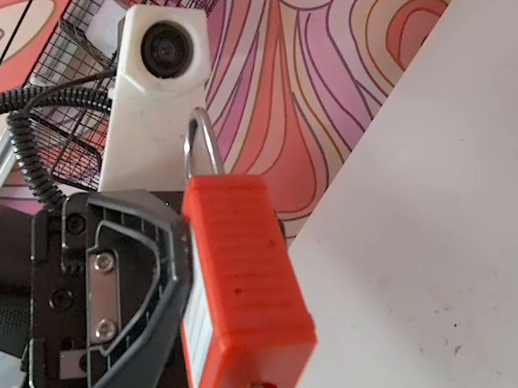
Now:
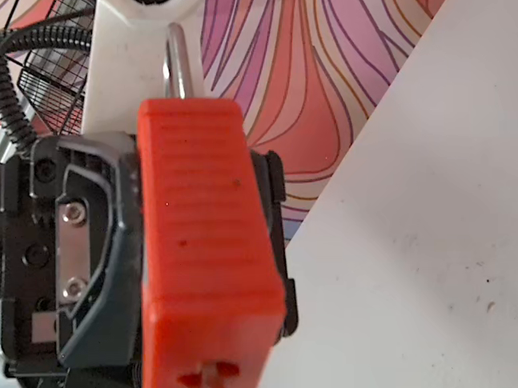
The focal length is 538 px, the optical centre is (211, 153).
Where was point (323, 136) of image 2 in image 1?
[300, 177]
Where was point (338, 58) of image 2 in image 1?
[316, 104]
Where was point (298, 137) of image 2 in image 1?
[277, 177]
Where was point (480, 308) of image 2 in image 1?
[449, 351]
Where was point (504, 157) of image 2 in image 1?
[470, 208]
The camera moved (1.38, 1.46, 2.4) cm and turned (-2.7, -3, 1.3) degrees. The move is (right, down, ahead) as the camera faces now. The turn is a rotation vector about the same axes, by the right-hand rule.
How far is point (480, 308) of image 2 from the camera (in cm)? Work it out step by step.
Same point in image 1: (449, 351)
Lens distortion: small, but non-square pixels can throw off triangulation
Estimated depth ≈ 39.2 cm
